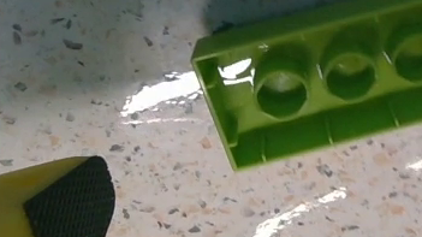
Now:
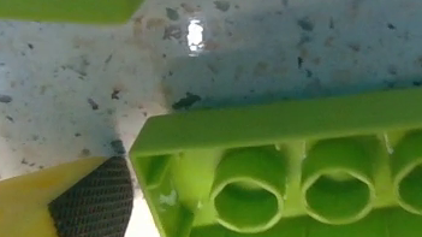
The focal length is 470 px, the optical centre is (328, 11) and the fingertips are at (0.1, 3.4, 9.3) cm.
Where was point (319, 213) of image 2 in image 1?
[337, 95]
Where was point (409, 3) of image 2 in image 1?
out of view
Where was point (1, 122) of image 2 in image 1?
[74, 67]
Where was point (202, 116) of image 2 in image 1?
[239, 29]
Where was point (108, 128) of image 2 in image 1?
[161, 61]
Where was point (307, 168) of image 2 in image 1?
[325, 59]
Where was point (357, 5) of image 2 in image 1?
out of view
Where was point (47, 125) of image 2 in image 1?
[112, 66]
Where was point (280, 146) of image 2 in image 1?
[304, 36]
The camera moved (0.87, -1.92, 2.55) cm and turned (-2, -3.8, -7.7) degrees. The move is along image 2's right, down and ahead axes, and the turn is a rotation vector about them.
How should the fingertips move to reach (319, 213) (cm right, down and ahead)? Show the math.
Match in image 1: (337, 95)
Lens distortion: small
Corrected for the turn = (337, 95) rotated by (2, 3.8, 7.7) degrees = (358, 81)
Parallax in y = 81 − 213 = -132 px
Pixels from centre = 81 − 11 = 70 px
Depth = (focal length × move down − pixels from centre × move ahead) / parallax = (470 × (-1.92) − 70 × 2.55) / (-132) = (-902.4 − 178.5) / (-132) = -1080.9 / (-132) = 8.2 cm
Right of the camera = (x − centre x) × depth / focal length = (319 − 328) × 8.2 / 470 = -0.2 cm
Down from the camera = (y − centre y) × depth / focal length = (213 − 11) × 8.2 / 470 = 3.5 cm
Offset = (right, down, depth) − fingertips = (-0.2, 3.5, 8.2) − (0.1, 3.4, 9.3) = (-0.3, 0.1, -1.1) cm
Would closing now pinch that exact spot? yes
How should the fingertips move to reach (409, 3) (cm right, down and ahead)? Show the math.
Match in image 1: out of view, so can't triangulate
Depth by eye ≈ 7.8 cm
Right of the camera = (x − centre x) × depth / focal length = (409 − 328) × 7.8 / 470 = 1.3 cm
Down from the camera = (y − centre y) × depth / focal length = (3 − 11) × 7.8 / 470 = -0.1 cm
Offset = (right, down, depth) − fingertips = (1.3, -0.1, 7.8) − (0.1, 3.4, 9.3) = (1.2, -3.5, -1.5) cm
Would closing now pinch that exact spot? no
